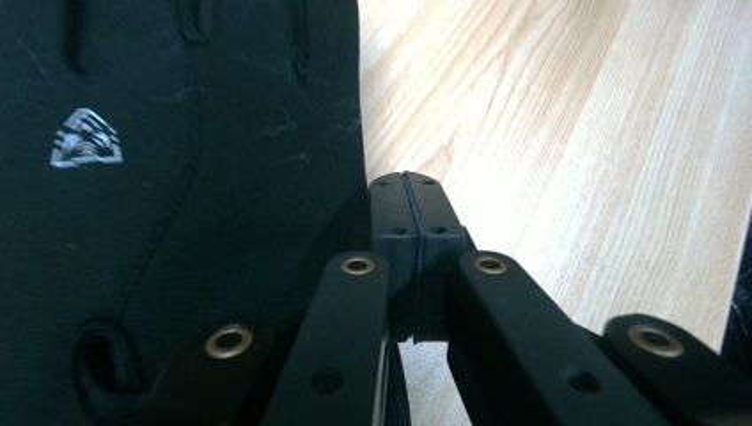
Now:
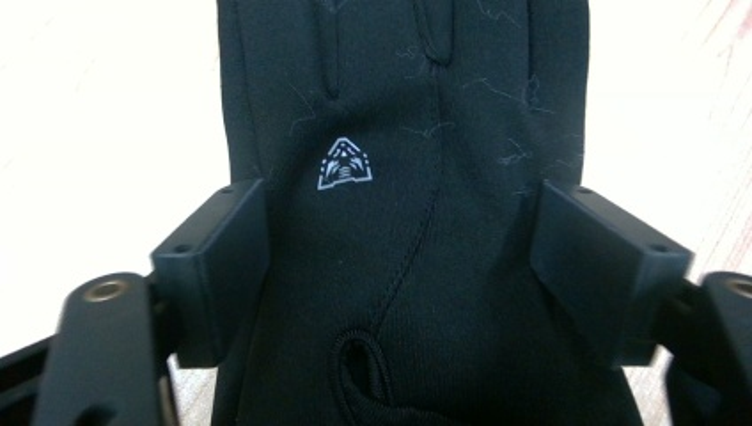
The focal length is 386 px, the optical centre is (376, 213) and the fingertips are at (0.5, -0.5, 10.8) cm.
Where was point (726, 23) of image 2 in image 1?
[505, 27]
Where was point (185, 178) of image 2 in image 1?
out of view
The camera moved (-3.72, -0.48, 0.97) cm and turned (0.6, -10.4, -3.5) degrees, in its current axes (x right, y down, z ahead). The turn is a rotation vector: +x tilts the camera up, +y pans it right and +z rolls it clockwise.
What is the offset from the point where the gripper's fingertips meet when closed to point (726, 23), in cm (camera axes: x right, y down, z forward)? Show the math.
In image 1: (505, 27)
Lens distortion: small
Corrected for the turn = (505, 27) rotated by (-0.6, 10.4, 3.5) degrees = (600, 27)
Shift in x = 600 − 726 = -126 px
Pixels from centre = 600 − 376 = 224 px
Depth = (focal length × move right − pixels from centre × move ahead) / shift = (386 × (-3.72) − 224 × 0.97) / (-126) = (-1435.92 − 217.28) / (-126) = -1653.2 / (-126) = 13.1 cm
Right of the camera = (x − centre x) × depth / focal length = (726 − 376) × 13.1 / 386 = 11.9 cm
Down from the camera = (y − centre y) × depth / focal length = (23 − 213) × 13.1 / 386 = -6.4 cm
From the fingertips = (right, down, depth) − fingertips = (11.9, -6.4, 13.1) − (0.5, -0.5, 10.8) = (11.4, -5.9, 2.3) cm
Would closing now pinch that exact spot? no
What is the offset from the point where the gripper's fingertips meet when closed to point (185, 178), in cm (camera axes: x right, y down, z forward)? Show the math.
In image 1: out of view, so can't triangulate
Estimated depth ≈ 11.5 cm
Right of the camera = (x − centre x) × depth / focal length = (185 − 376) × 11.5 / 386 = -5.7 cm
Down from the camera = (y − centre y) × depth / focal length = (178 − 213) × 11.5 / 386 = -1.0 cm
From the fingertips = (right, down, depth) − fingertips = (-5.7, -1.0, 11.5) − (0.5, -0.5, 10.8) = (-6.2, -0.5, 0.7) cm
Would closing now pinch that exact spot? no
